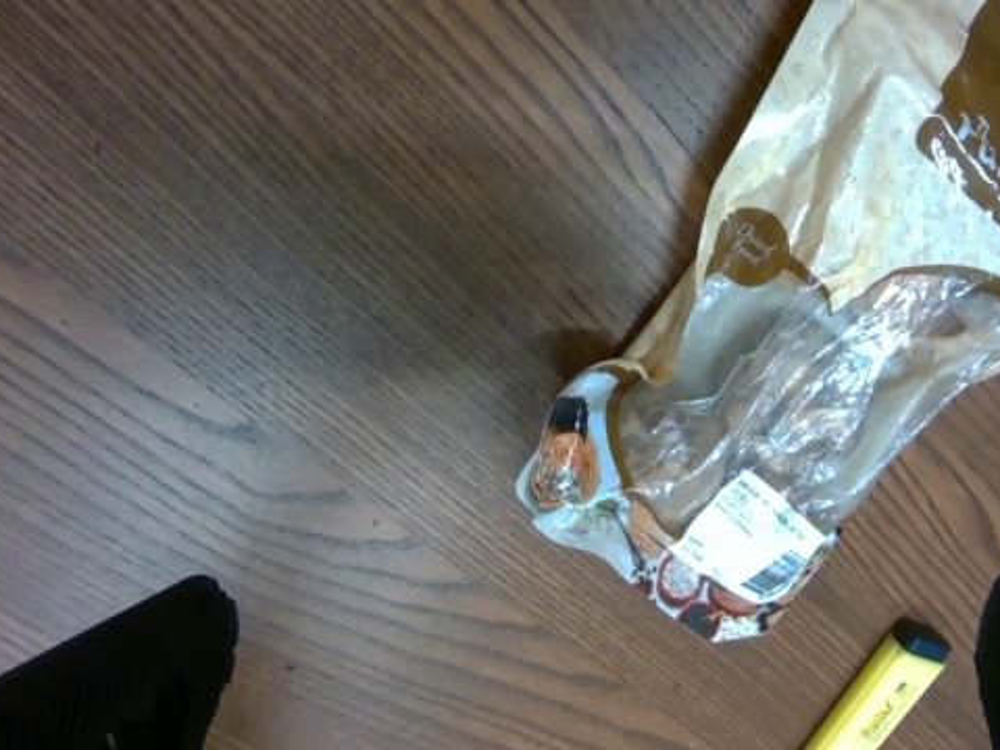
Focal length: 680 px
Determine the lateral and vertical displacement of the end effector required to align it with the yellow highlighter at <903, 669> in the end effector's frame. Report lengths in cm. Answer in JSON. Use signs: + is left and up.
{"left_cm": -13.1, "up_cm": -16.2}
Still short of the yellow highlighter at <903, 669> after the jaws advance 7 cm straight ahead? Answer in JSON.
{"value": true}
